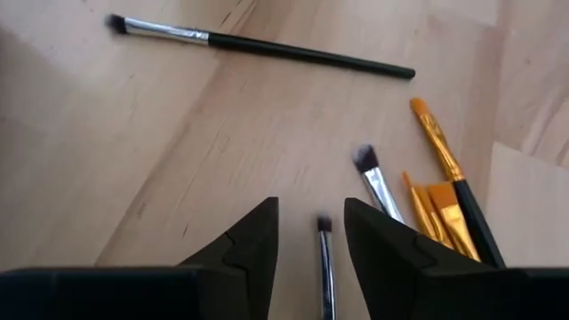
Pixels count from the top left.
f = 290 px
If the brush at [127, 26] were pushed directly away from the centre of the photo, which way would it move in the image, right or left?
left
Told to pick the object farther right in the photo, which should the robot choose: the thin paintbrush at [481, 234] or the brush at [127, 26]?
the thin paintbrush
